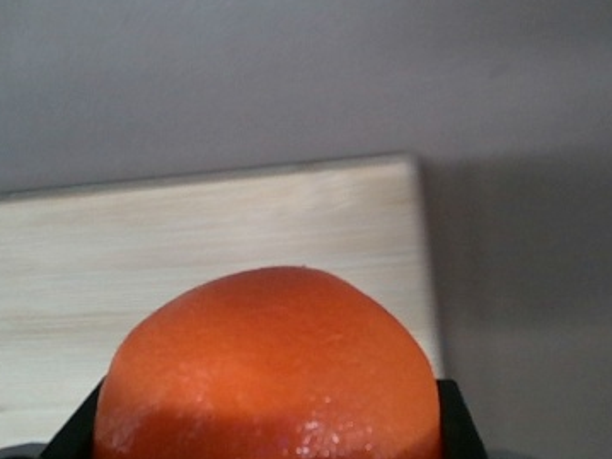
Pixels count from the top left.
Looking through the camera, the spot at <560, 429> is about 0.300m away.
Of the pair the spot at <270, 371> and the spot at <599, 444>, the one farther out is the spot at <599, 444>.
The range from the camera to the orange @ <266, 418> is 0.118m.
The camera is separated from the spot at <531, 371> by 0.292m.
